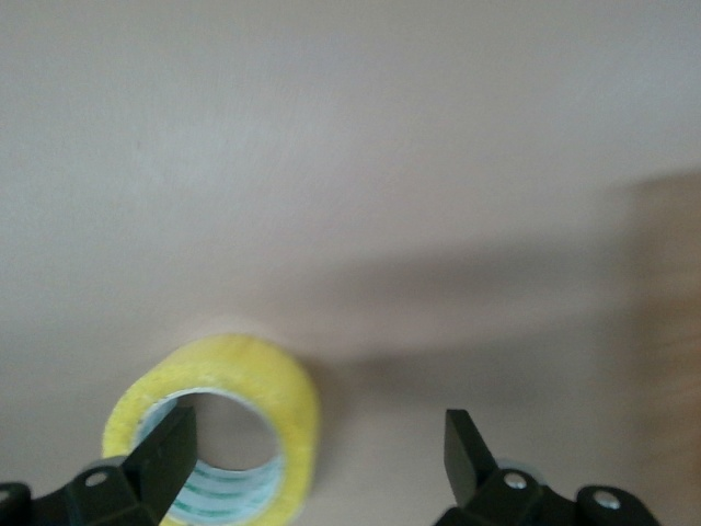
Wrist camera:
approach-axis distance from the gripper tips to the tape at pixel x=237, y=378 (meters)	0.03
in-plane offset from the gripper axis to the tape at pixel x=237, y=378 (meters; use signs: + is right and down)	[-0.04, 0.00]
